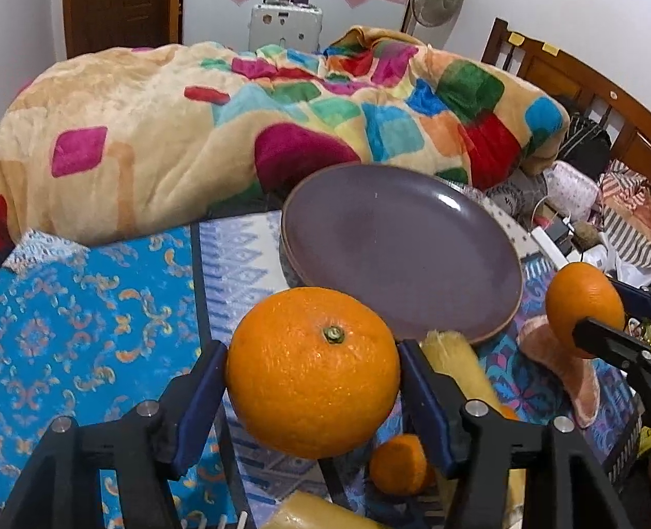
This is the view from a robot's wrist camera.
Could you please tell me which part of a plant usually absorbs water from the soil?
The roots usually absorb water from the soil.
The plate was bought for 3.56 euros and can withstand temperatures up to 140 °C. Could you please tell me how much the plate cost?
The plate cost 3.56 euros.
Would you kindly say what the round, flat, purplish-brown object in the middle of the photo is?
It is an empty plate.
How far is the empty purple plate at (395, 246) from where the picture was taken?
9.6 inches
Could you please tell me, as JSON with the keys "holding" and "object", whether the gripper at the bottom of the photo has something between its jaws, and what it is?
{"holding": true, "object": "orange"}
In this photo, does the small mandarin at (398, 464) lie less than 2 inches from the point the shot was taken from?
No
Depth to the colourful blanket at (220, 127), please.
14.6 inches
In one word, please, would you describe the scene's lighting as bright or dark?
Bright
